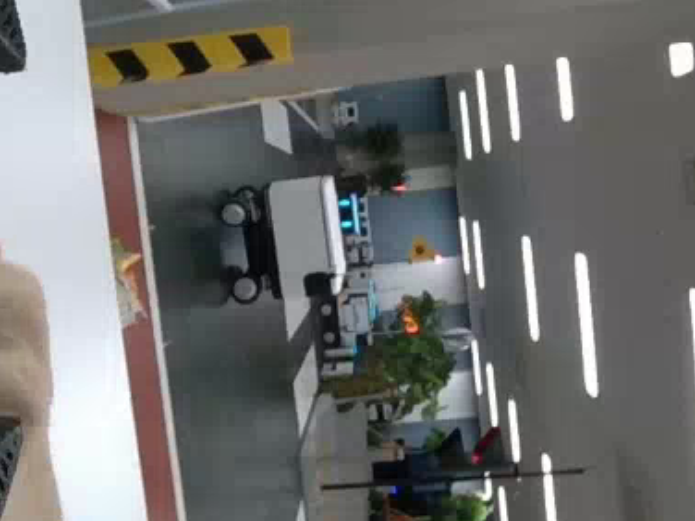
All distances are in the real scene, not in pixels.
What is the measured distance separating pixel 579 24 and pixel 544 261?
19.984ft

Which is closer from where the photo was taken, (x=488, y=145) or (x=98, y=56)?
(x=98, y=56)

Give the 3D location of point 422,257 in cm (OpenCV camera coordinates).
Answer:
(96.1, -4.1, 953.8)

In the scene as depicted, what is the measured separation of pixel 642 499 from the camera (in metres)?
5.595

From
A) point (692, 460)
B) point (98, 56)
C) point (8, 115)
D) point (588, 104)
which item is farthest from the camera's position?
point (588, 104)

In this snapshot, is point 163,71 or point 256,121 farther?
point 256,121

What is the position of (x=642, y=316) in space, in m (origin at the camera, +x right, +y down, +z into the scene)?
(2.027, 0.387, 5.123)

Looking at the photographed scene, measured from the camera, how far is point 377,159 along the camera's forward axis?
31.516 feet

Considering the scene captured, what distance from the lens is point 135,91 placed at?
7.821 feet

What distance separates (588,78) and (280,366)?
3.419 m

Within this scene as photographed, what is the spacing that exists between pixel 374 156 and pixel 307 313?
242.9cm

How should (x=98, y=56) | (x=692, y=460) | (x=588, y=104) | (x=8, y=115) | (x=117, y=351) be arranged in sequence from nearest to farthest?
1. (x=8, y=115)
2. (x=117, y=351)
3. (x=98, y=56)
4. (x=692, y=460)
5. (x=588, y=104)

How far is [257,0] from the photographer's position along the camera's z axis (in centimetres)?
206.6

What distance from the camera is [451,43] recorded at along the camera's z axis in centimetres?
224.2

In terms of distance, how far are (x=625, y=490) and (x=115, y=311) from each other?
6.227 m

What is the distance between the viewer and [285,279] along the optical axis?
14.812ft

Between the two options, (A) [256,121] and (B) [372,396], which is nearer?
(A) [256,121]

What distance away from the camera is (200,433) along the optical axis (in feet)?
11.791

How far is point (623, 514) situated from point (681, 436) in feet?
5.698

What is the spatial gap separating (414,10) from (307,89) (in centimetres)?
78.3

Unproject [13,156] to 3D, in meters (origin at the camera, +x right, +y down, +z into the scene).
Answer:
(-0.200, -0.063, 0.422)

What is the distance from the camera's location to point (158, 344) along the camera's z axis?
3.099 metres

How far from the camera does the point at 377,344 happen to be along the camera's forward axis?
9.262m
